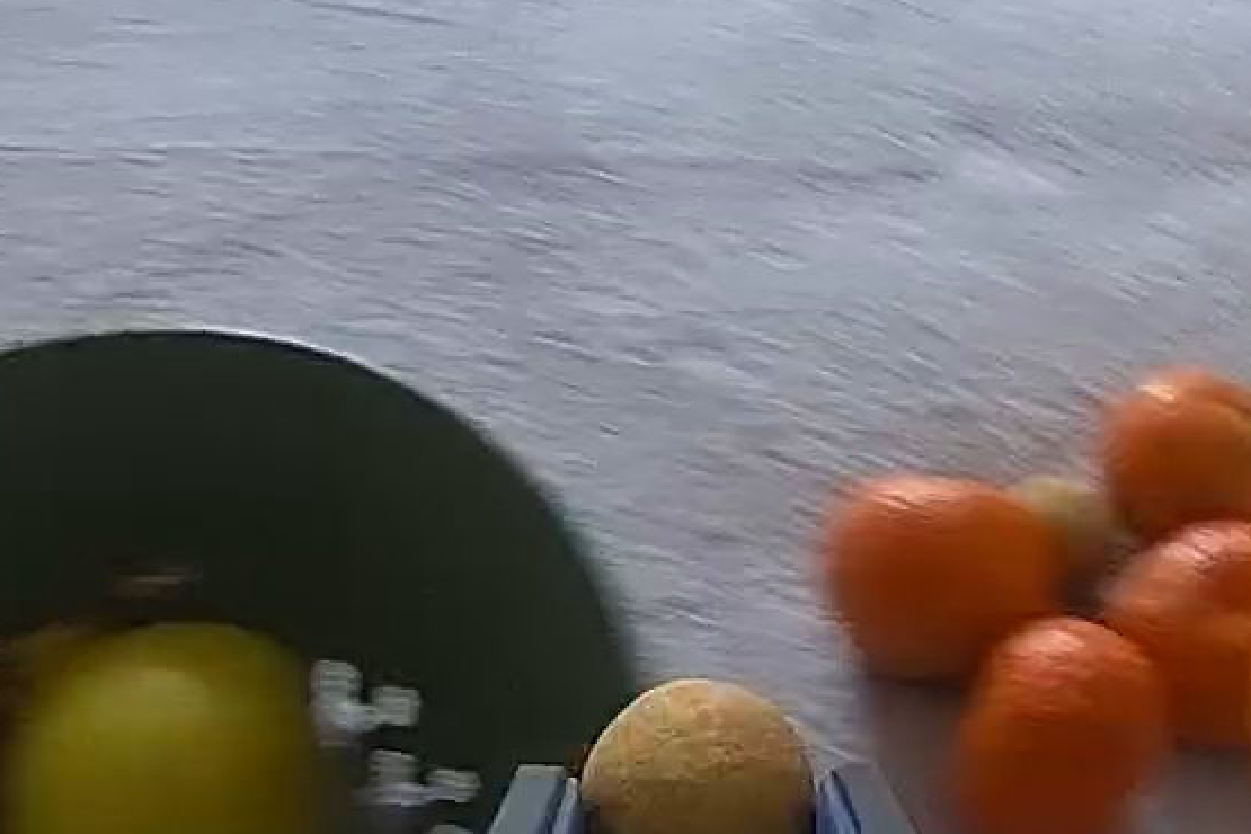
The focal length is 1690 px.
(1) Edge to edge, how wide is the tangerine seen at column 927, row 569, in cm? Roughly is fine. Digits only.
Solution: 5
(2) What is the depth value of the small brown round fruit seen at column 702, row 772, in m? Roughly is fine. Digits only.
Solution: 0.15
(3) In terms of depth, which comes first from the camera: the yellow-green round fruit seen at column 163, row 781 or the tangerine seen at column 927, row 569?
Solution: yellow-green round fruit
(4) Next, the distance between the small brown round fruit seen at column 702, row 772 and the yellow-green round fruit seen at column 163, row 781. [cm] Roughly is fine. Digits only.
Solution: 16
